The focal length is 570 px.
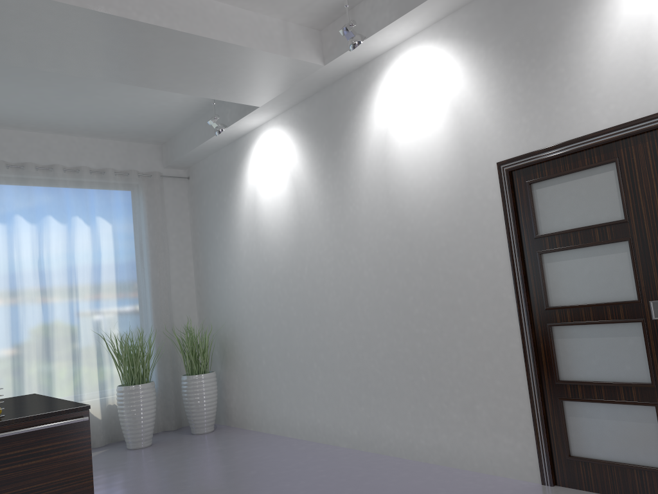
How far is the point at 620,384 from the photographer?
319 centimetres

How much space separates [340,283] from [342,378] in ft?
2.73

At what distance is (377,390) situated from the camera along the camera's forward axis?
4685 mm

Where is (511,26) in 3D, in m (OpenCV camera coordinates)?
(1.18, -1.43, 3.68)

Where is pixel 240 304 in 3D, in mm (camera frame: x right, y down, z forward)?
(-988, 643, 6372)

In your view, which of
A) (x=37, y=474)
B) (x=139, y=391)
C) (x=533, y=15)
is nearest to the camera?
(x=37, y=474)

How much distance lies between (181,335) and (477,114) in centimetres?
468

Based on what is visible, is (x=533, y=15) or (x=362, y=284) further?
(x=362, y=284)

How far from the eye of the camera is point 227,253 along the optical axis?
21.6ft

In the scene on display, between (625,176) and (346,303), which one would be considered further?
(346,303)

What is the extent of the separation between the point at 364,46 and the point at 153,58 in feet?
5.23

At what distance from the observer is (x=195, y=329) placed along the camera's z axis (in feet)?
23.5

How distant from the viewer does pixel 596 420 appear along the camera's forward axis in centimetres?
332

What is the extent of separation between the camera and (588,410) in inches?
132

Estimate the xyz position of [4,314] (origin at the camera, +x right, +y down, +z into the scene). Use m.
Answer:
(-3.29, 0.68, 5.78)

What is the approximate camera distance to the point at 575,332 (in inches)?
134

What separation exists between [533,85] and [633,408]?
1990 millimetres

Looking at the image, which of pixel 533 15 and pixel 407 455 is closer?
pixel 533 15

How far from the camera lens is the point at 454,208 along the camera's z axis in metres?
4.05

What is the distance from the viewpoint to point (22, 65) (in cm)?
415

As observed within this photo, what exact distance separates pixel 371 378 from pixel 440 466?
2.92ft

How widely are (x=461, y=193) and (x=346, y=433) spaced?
237cm

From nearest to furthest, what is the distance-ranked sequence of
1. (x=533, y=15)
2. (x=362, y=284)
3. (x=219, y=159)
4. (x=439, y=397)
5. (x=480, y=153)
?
(x=533, y=15), (x=480, y=153), (x=439, y=397), (x=362, y=284), (x=219, y=159)
